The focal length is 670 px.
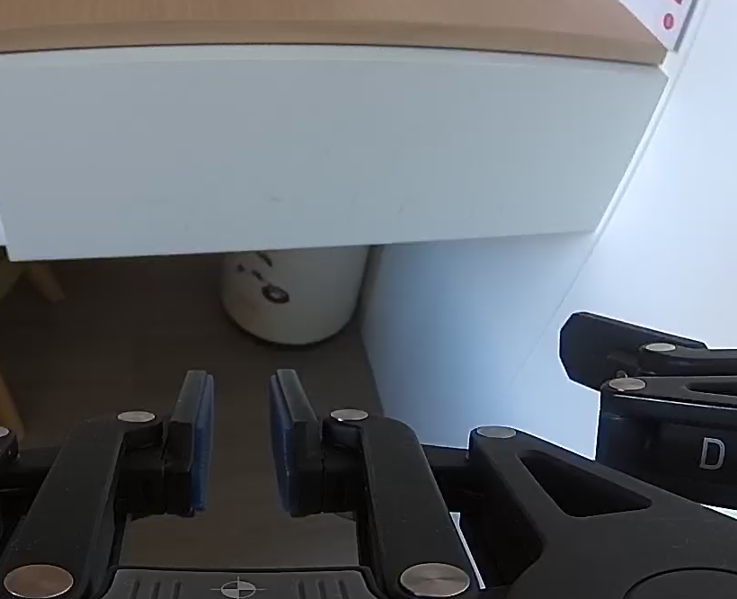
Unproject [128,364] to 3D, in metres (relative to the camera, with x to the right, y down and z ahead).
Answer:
(-0.381, 0.109, 1.032)

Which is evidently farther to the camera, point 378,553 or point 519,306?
point 519,306

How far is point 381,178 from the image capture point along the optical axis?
447 mm

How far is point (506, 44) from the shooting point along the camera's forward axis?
0.388m

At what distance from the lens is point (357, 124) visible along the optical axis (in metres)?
0.405

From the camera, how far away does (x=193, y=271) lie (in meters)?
1.167

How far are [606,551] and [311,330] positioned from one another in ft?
3.359

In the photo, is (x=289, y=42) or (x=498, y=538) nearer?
(x=498, y=538)

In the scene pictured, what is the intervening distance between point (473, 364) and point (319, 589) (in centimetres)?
71.6

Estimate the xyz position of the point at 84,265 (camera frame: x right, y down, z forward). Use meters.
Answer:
(-0.498, -0.055, 1.119)

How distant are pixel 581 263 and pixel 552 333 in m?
0.080

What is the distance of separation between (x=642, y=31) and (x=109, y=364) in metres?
0.905

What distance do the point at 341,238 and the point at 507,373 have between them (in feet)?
0.955

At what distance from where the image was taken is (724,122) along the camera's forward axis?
37.9 centimetres

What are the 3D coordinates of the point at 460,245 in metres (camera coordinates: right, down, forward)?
(0.108, -0.061, 0.785)

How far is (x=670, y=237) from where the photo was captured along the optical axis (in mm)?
445

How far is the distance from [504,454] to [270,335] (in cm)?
99.4

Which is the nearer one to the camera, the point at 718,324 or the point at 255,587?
the point at 255,587

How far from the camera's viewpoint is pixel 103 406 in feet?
3.208

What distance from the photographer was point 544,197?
0.500m

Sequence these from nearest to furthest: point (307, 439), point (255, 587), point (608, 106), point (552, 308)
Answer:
point (255, 587), point (307, 439), point (608, 106), point (552, 308)

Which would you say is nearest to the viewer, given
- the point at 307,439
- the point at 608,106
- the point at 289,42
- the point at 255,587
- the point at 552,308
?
the point at 255,587

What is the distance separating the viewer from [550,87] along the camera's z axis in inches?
16.28
